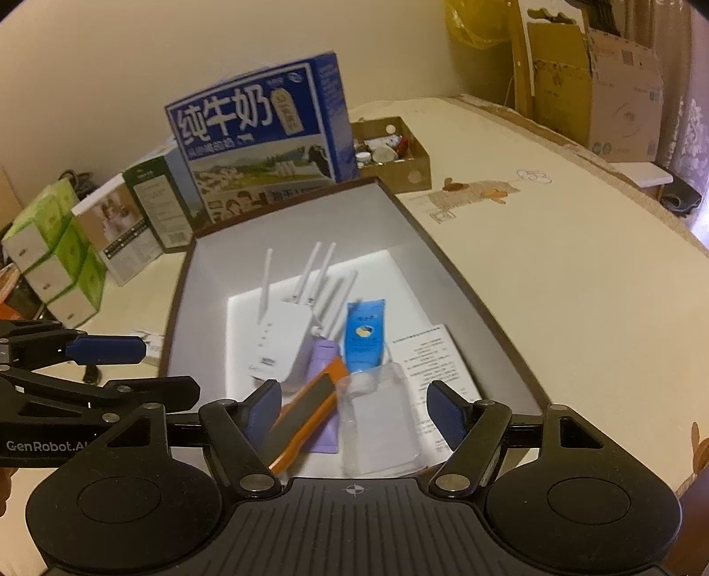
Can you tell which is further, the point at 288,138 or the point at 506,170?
the point at 506,170

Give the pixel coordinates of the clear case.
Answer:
(382, 422)

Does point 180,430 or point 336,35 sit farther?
point 336,35

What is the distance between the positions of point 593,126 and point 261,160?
2.782 ft

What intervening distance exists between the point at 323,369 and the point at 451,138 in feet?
2.361

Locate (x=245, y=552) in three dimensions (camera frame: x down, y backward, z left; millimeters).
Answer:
(40, -37, 17)

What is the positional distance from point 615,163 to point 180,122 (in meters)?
1.068

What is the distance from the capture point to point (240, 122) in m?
0.359

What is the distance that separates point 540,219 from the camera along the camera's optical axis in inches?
18.92

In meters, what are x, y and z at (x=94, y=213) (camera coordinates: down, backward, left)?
(-0.148, -0.471, 0.482)

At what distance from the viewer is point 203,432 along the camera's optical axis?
0.079 meters

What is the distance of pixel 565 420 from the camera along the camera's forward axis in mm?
73

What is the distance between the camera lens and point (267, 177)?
410mm

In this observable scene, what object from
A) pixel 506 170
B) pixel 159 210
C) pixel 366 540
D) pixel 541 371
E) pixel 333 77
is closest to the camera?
pixel 366 540

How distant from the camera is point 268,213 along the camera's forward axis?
0.396 meters

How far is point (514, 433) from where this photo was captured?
0.079 m

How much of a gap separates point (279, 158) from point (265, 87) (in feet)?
0.308

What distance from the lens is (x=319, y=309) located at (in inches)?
16.08
